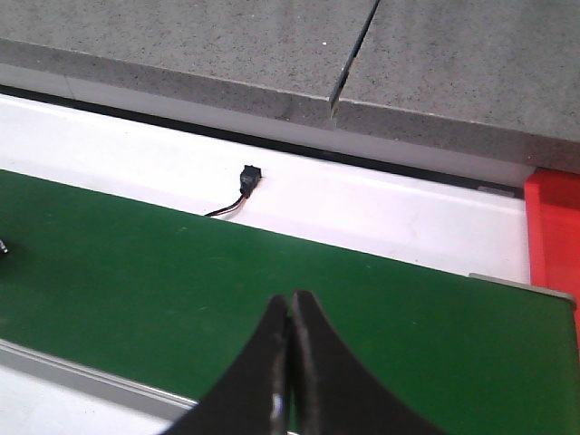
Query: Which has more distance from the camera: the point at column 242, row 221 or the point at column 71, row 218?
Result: the point at column 242, row 221
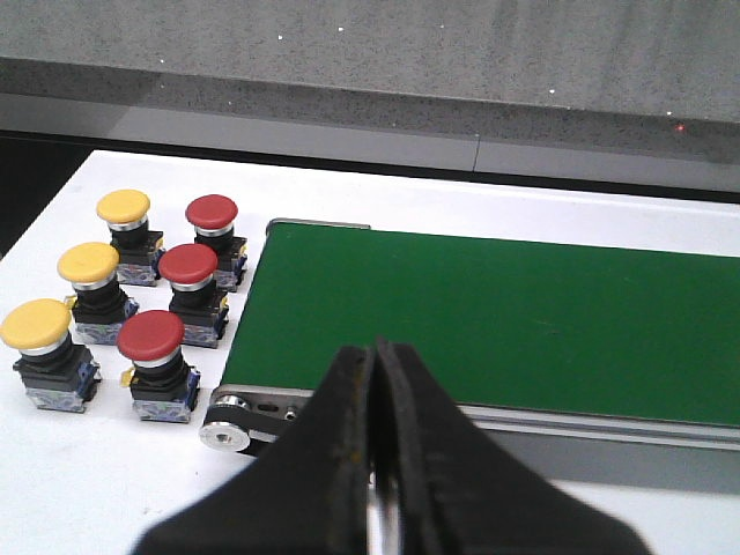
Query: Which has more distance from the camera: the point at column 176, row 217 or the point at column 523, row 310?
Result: the point at column 176, row 217
